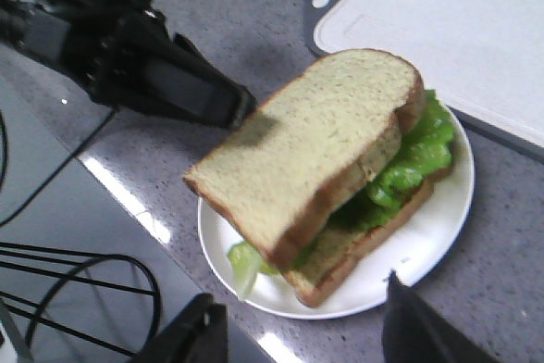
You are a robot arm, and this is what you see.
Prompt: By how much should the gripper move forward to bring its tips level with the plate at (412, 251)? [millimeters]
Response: The plate at (412, 251) is 146 millimeters ahead.

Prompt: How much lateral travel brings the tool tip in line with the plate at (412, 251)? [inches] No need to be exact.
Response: About 3 inches right.

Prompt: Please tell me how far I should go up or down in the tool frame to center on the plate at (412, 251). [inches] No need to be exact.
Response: The gripper should go 2 inches down.

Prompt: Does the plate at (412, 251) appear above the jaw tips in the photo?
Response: Yes.

